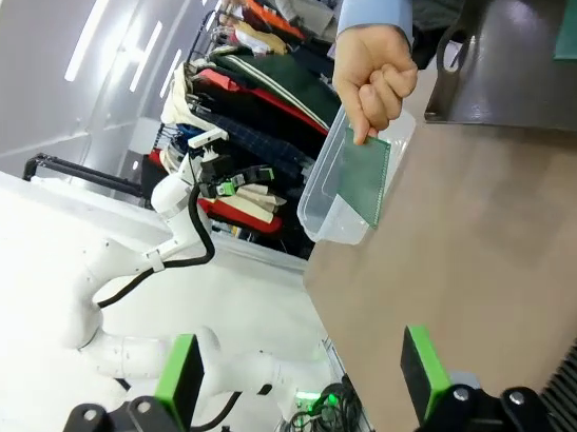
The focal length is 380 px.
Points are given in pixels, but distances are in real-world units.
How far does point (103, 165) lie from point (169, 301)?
364.3cm

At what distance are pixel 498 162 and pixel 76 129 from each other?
12.483 ft

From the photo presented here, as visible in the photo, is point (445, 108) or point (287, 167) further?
point (287, 167)

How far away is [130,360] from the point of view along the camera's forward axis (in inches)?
31.67

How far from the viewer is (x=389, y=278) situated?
0.637m

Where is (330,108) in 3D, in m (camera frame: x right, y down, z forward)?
(0.205, -0.532, 1.818)

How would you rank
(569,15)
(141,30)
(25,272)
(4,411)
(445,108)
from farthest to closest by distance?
(141,30) → (4,411) → (25,272) → (445,108) → (569,15)

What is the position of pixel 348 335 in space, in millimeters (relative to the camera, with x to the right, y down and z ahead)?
(114, 228, 697)

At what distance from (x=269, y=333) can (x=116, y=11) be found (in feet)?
10.475

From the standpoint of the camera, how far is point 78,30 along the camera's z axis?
245.2 cm

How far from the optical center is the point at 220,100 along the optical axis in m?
1.785

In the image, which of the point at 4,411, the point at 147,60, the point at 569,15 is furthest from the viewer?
the point at 147,60

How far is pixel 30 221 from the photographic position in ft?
5.488

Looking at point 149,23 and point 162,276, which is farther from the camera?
point 149,23

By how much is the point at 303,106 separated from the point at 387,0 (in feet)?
4.670

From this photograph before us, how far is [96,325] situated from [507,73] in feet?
3.189

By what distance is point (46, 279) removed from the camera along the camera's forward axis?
1.769 m

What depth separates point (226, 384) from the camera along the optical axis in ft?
2.793

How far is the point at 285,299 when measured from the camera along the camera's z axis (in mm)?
1994

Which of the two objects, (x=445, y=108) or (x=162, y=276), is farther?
(x=162, y=276)

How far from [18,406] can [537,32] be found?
320.1cm

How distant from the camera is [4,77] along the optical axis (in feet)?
5.629

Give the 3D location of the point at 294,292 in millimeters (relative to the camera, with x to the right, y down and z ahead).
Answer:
(33, 405, 1998)
